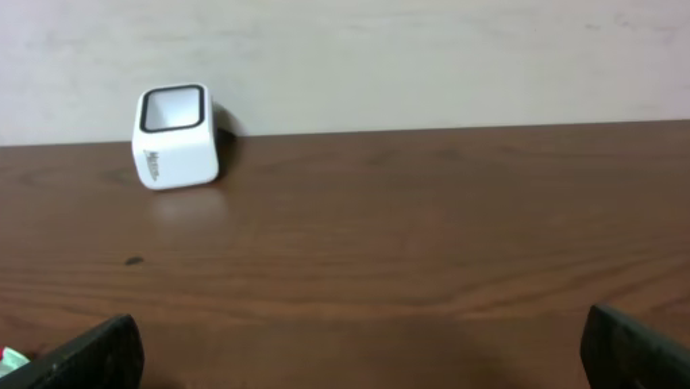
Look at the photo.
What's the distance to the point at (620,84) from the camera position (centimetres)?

Around 54.6 centimetres.

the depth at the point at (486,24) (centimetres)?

Around 51.8 centimetres.

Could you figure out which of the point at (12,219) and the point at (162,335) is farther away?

The point at (12,219).

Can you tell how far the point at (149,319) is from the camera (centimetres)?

Around 33.0 centimetres.

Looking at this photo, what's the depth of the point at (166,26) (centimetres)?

Around 54.3 centimetres.

